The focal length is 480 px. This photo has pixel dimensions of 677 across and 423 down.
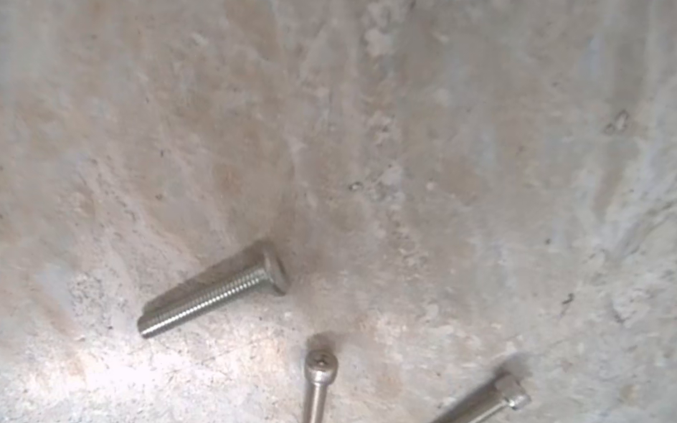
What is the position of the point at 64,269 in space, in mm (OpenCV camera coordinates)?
(-64, 13, 103)

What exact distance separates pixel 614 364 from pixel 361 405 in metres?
0.067

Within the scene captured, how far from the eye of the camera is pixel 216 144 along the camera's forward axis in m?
0.103

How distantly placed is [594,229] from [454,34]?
0.054 metres

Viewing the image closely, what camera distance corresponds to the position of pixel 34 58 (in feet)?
0.303

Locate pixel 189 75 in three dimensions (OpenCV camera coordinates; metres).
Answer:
(-0.031, -0.025, 0.099)

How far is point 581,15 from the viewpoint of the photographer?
11.1cm

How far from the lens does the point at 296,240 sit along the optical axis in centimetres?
11.2

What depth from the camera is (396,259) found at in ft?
0.385

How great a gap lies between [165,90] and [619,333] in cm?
12.4

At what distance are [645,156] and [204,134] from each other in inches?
3.78

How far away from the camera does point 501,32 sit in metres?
0.109

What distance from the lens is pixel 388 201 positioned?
4.47 inches

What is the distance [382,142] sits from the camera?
0.110 metres

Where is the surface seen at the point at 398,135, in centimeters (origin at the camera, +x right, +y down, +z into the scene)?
(1.1, -1.4, 11.0)

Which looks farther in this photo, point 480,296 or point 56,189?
point 480,296

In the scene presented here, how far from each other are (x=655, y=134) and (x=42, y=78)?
12.9cm

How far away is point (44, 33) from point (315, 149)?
0.058m

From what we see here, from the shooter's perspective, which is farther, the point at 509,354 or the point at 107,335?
the point at 509,354

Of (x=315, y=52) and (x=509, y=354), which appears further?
(x=509, y=354)

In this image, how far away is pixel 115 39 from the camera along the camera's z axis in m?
0.095
